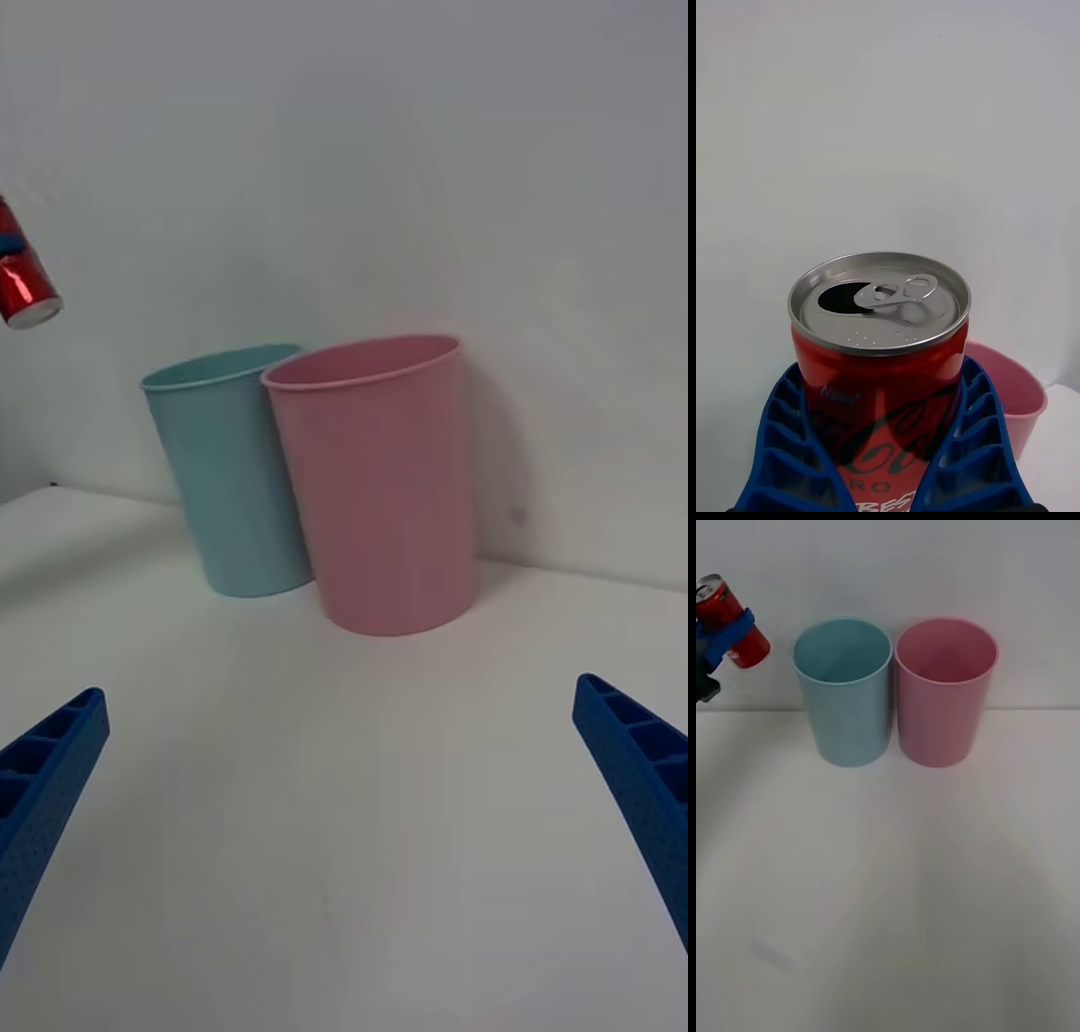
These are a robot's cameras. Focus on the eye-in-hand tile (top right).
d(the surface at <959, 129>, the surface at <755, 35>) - 23.4cm
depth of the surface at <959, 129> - 37.6cm
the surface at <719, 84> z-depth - 22.8cm
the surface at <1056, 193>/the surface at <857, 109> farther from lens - the surface at <1056, 193>
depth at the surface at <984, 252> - 47.3cm
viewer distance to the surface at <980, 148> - 40.5cm
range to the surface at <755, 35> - 23.3cm
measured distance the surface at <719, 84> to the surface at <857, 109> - 11.6cm
